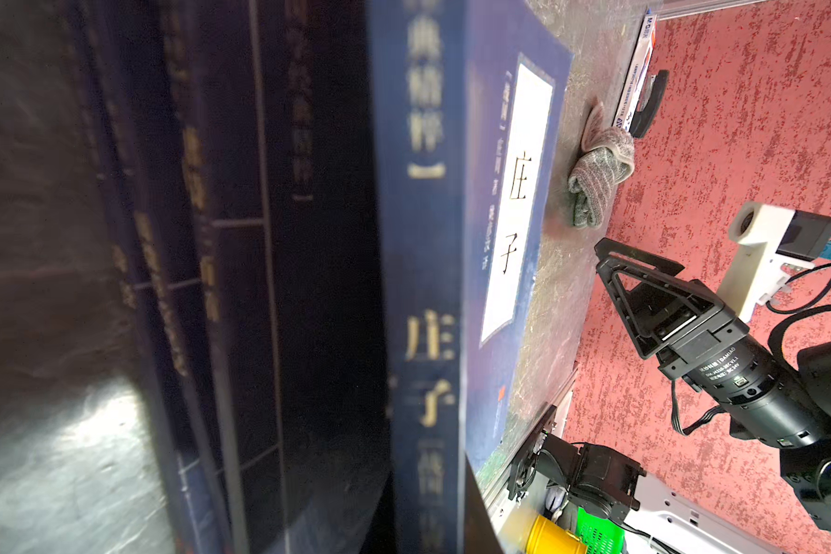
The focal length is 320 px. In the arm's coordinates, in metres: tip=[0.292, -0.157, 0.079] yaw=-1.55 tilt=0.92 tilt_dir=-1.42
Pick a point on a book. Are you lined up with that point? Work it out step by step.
Book: pixel (269, 63)
Where the gripper would land, going straight down: (303, 369)
Gap right in the picture ~ -0.022 m
Gap up in the picture ~ 0.094 m
Picture right, in the arm's axes = (cos(yaw), sin(yaw)) = (cos(-1.55), sin(-1.55)) = (0.021, -1.000)
Picture up, in the arm's axes = (-sin(yaw), cos(yaw)) = (1.000, 0.021)
Move = gap right * picture right + gap up * picture up = -0.022 * (0.021, -1.000) + 0.094 * (1.000, 0.021) = (0.094, 0.024) m
Goal = tip + move = (0.292, -0.157) + (0.094, 0.024) = (0.386, -0.133) m
Length of the move = sqrt(0.094**2 + 0.024**2) = 0.097 m
Lined up (within 0.02 m)? 0.097 >= 0.02, so no
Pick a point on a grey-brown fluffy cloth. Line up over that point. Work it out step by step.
Grey-brown fluffy cloth: pixel (605, 164)
Where the gripper would land, going straight down: (303, 369)
Gap right in the picture ~ 0.380 m
Gap up in the picture ~ 0.064 m
Picture right, in the arm's axes = (cos(yaw), sin(yaw)) = (cos(-1.55), sin(-1.55)) = (0.021, -1.000)
Picture up, in the arm's axes = (-sin(yaw), cos(yaw)) = (1.000, 0.021)
Move = gap right * picture right + gap up * picture up = 0.380 * (0.021, -1.000) + 0.064 * (1.000, 0.021) = (0.072, -0.379) m
Goal = tip + move = (0.292, -0.157) + (0.072, -0.379) = (0.364, -0.536) m
Length of the move = sqrt(0.072**2 + (-0.379)**2) = 0.386 m
Already lined up (within 0.02 m)? 0.386 >= 0.02, so no
